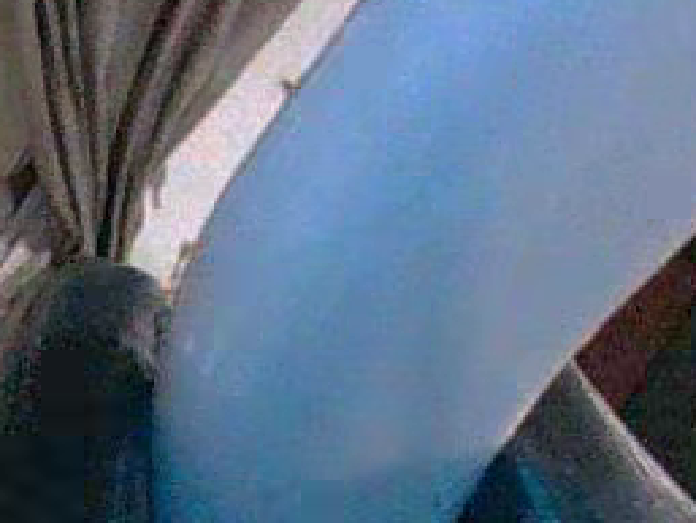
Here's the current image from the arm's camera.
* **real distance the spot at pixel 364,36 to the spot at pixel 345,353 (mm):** 18
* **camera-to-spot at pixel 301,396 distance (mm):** 63
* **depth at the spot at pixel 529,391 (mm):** 65
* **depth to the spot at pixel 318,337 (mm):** 62
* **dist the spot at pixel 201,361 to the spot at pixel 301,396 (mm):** 7
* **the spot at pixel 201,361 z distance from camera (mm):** 66
